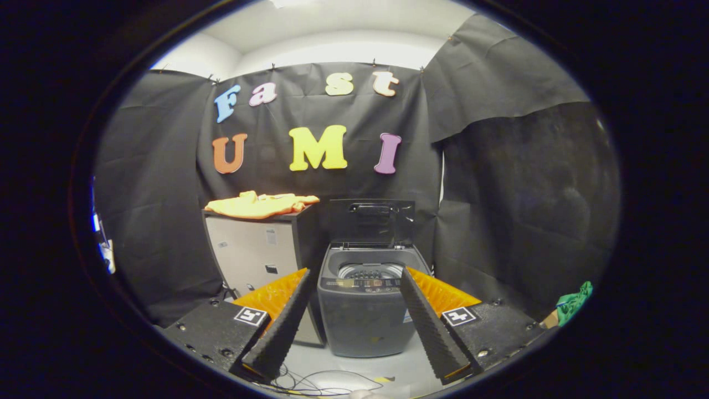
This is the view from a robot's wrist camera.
How far away from the viewer does the dark grey top-loading washing machine near (363, 302) sit in millimetres? Format: JSON
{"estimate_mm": 465}

What is the depth value of the orange-yellow garment near (261, 204) in millimetres? Format: JSON
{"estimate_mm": 531}

Need depth of the pale cabinet near (256, 255) from the camera. I need it in millimetres. Format: JSON
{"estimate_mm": 479}

